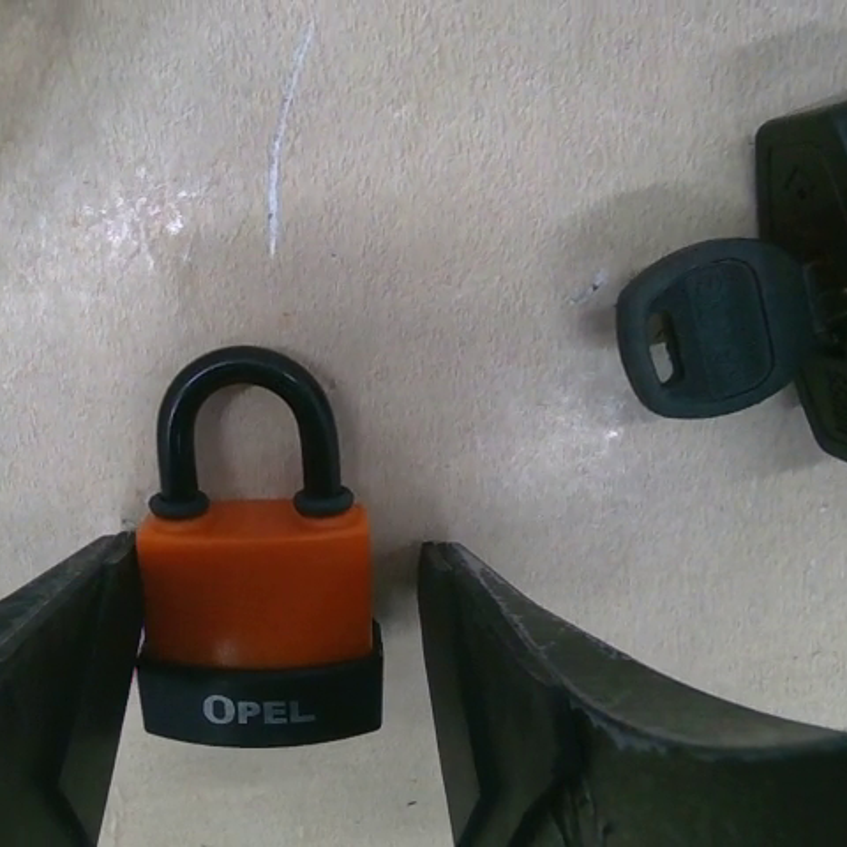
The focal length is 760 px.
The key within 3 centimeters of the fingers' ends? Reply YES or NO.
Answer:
NO
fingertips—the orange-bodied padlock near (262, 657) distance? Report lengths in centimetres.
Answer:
2.1 centimeters from the fingertips.
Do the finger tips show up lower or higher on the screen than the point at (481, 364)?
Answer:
In the image, the finger tips appear lower than the point at (481, 364).
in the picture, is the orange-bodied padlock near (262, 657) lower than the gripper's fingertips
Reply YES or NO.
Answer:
YES.
